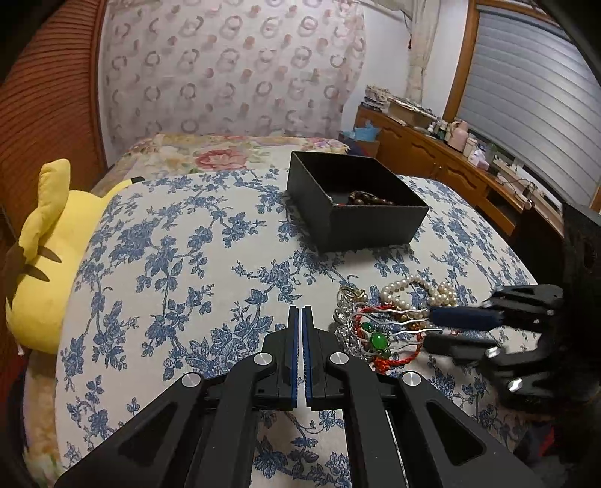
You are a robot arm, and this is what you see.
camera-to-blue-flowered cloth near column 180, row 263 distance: 7.6 in.
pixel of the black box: column 357, row 222
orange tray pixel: No orange tray in view.
